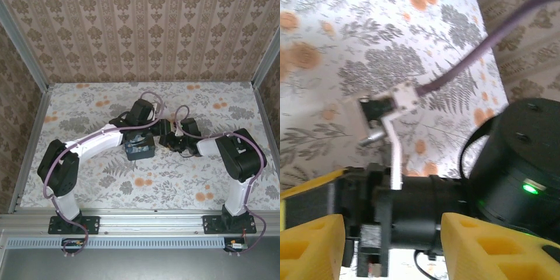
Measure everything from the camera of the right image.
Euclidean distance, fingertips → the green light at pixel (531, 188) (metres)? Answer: 0.068 m
